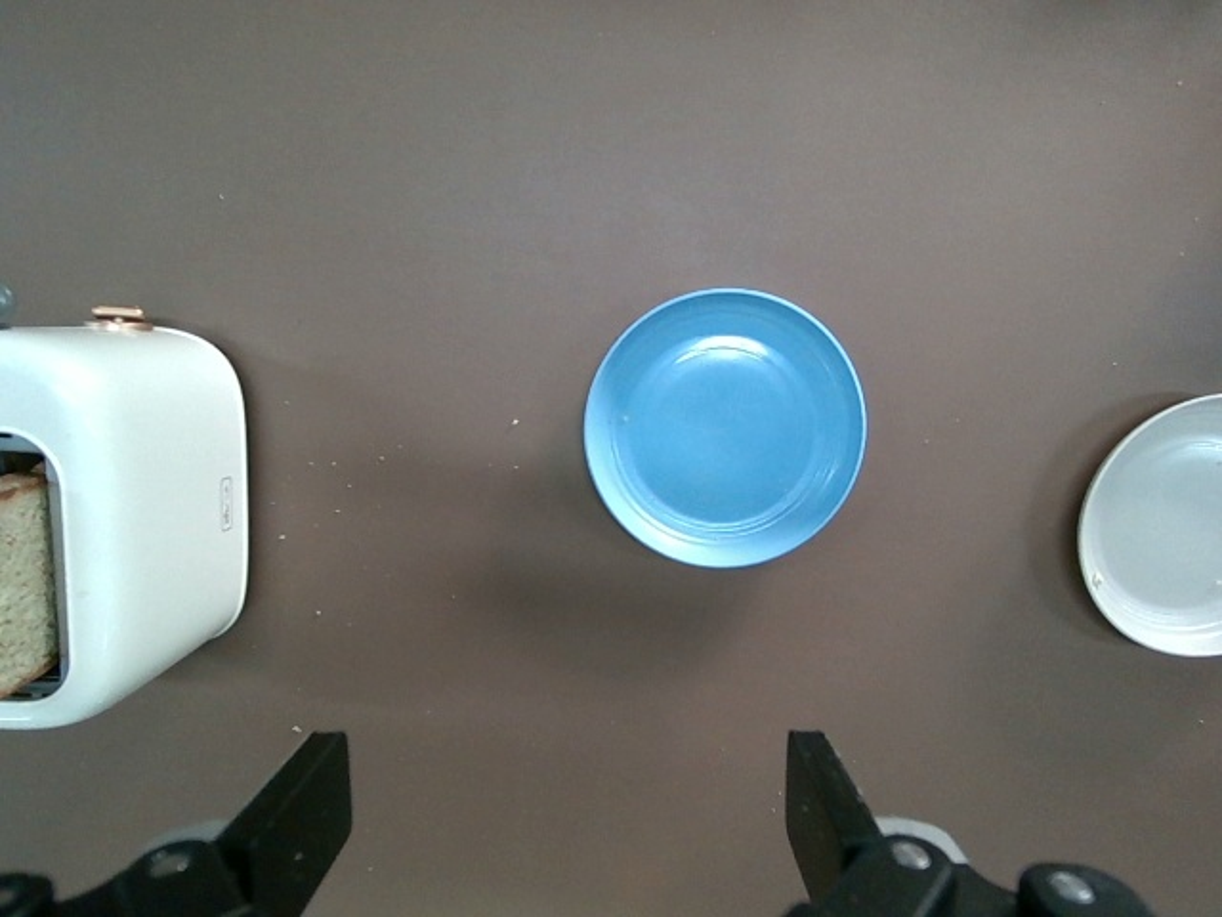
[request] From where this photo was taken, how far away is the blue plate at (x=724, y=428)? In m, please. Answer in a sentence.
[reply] The range from the camera to the blue plate at (x=724, y=428) is 0.541 metres.
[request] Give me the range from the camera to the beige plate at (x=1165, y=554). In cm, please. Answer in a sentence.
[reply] The range from the camera to the beige plate at (x=1165, y=554) is 55.2 centimetres.
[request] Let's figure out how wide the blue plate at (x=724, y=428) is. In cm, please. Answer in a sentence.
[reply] The blue plate at (x=724, y=428) has a width of 19.9 centimetres.
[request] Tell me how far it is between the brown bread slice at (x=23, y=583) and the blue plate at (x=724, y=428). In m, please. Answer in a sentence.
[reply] The direct distance between the brown bread slice at (x=23, y=583) and the blue plate at (x=724, y=428) works out to 0.430 metres.
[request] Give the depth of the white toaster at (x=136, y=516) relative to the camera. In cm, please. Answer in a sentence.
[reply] In camera coordinates, the white toaster at (x=136, y=516) has a depth of 41.7 centimetres.
